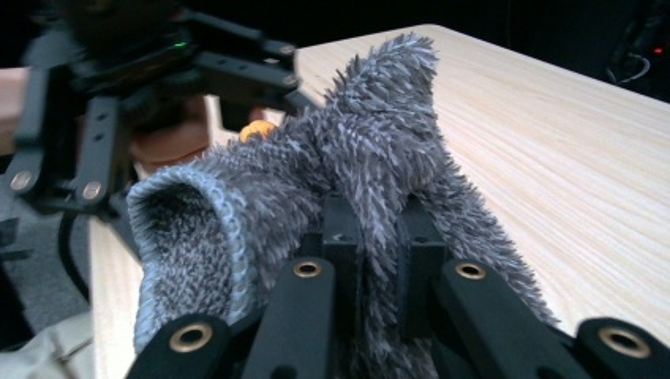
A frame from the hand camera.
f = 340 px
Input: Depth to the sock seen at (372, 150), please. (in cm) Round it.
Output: 9 centimetres.
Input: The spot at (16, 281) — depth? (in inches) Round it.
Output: 43 inches.
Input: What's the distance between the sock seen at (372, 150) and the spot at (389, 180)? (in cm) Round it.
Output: 1 centimetre.
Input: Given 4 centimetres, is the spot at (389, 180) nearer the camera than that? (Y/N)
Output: N.
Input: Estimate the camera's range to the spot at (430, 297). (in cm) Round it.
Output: 8 centimetres.
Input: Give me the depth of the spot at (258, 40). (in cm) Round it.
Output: 18 centimetres.
